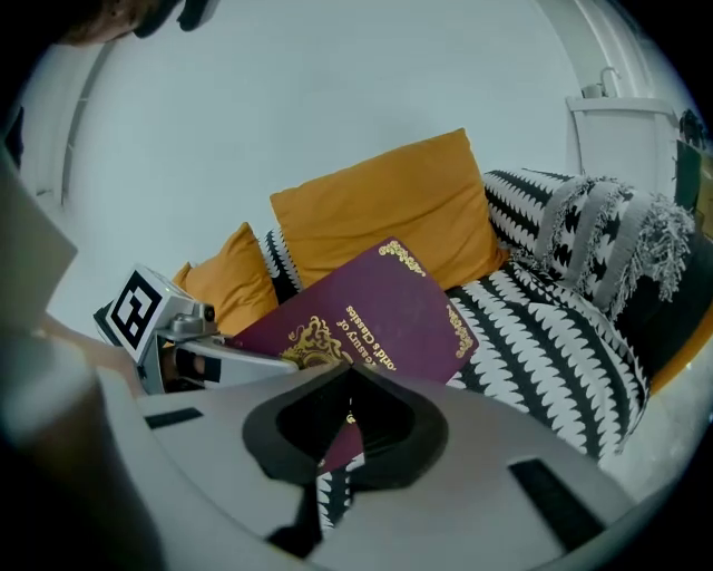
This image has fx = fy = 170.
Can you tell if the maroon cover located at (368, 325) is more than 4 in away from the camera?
Yes.

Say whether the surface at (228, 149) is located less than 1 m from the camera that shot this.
Yes.

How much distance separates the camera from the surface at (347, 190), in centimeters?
33.7 cm.

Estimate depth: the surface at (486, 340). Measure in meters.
0.214 m.

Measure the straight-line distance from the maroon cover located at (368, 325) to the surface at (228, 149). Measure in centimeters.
73.3 cm.

